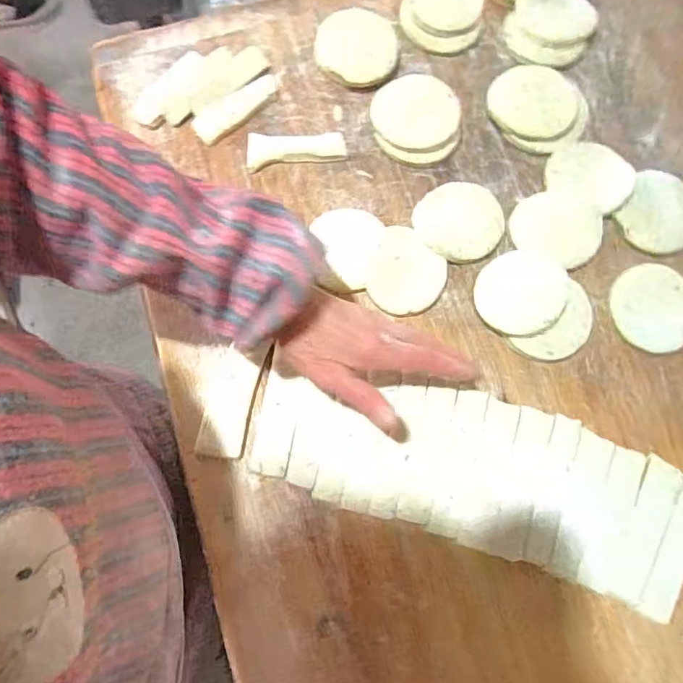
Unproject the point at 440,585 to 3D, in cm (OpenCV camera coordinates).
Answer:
(7.7, 19.1, 38.5)

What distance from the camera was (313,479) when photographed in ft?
1.287

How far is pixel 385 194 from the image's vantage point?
0.468 metres

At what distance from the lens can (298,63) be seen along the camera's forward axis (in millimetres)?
505

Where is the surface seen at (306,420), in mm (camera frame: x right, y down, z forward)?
(-29, 65, 402)

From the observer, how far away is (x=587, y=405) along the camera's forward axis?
42.2 centimetres

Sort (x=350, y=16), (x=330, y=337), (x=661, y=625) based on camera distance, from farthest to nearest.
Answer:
1. (x=350, y=16)
2. (x=661, y=625)
3. (x=330, y=337)

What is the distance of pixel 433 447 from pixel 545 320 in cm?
14.3

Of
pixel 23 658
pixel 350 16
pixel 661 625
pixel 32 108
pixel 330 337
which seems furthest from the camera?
pixel 350 16

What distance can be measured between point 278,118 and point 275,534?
38.5 centimetres

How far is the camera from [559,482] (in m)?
0.399

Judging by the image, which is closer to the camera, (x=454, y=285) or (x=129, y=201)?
(x=129, y=201)

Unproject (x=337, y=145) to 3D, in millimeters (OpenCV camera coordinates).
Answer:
(-4, -186, 476)

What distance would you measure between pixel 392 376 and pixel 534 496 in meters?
0.147

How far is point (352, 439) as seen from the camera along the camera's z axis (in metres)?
0.398

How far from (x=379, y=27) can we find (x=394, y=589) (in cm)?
49.8

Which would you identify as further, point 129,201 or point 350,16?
point 350,16

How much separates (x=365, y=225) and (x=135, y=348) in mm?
340

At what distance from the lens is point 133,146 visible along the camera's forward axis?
0.295 meters

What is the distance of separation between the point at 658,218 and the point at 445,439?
275 mm

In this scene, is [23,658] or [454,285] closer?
[23,658]

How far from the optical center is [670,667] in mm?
377

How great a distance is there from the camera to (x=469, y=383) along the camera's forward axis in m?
0.422
